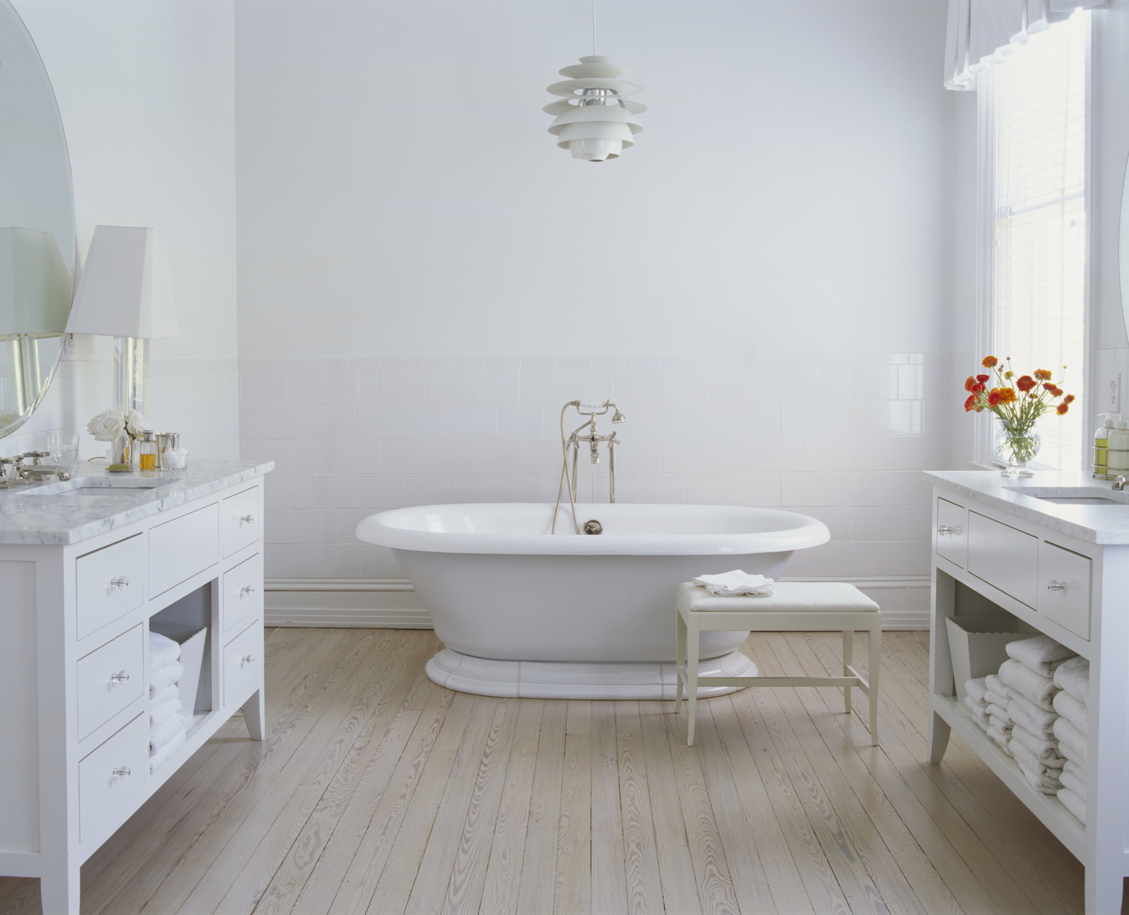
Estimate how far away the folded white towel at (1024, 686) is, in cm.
228.5
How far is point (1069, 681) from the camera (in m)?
2.102
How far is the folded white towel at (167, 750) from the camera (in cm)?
238.7
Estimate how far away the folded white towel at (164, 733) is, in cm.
239.5
